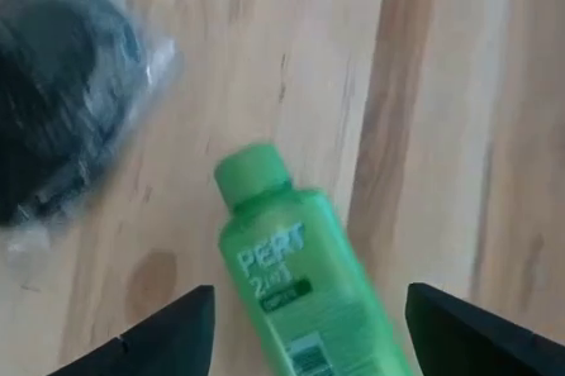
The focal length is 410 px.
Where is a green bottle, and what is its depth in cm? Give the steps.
Location: (309, 296)
Edge pixels: (257, 328), (366, 277)
Size in pixels = √((366 − 257)² + (328 − 277)²) = 120 px
Physical size ≈ 3.5 cm
Distance from the camera = focal length × physical size / size in pixels = 410 × 3.5 / 120 = 12.0 cm
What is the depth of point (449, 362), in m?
0.085
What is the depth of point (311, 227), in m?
0.119
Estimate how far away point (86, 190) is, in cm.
15.1
